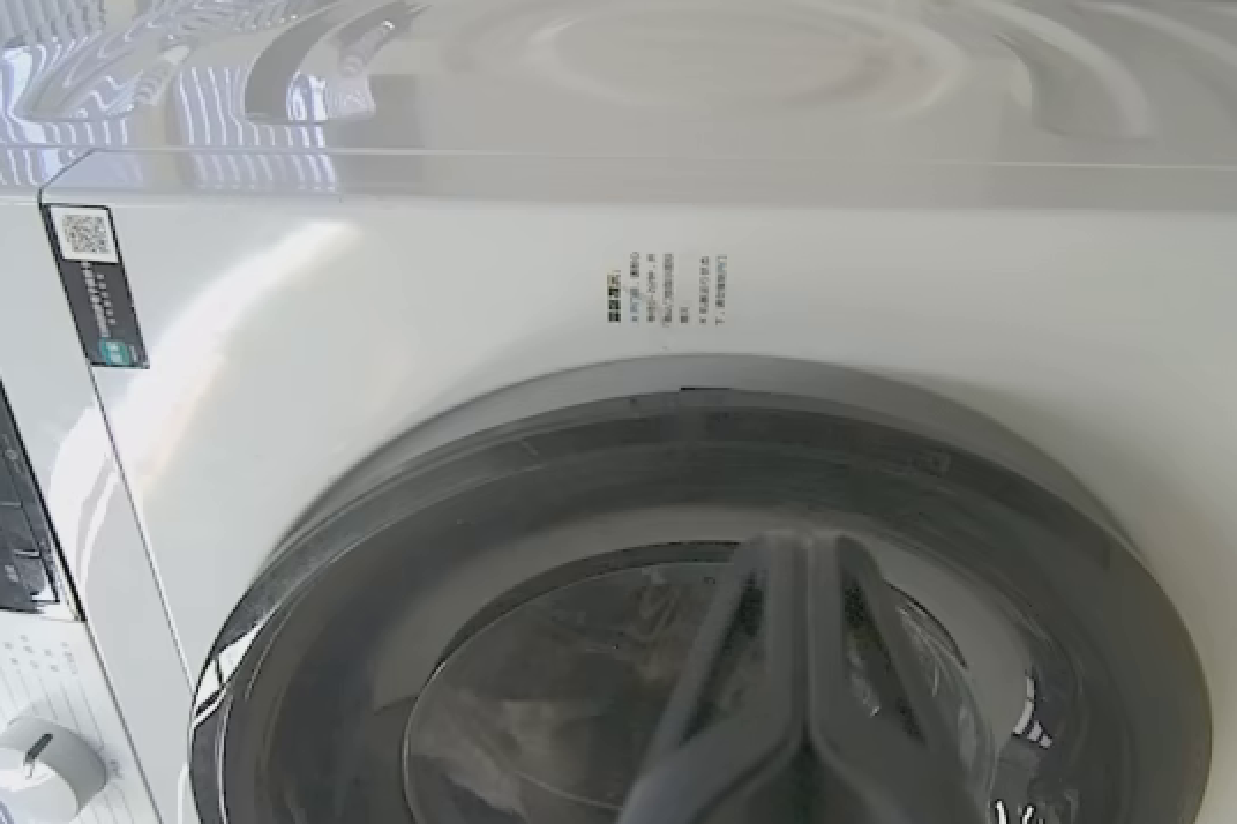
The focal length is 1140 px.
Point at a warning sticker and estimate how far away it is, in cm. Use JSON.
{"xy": [663, 287], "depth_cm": 41.5}
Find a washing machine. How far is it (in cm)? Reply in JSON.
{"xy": [356, 305], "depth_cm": 41.4}
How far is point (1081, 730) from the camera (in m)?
0.49
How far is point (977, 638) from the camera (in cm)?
48.0
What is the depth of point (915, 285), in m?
0.42
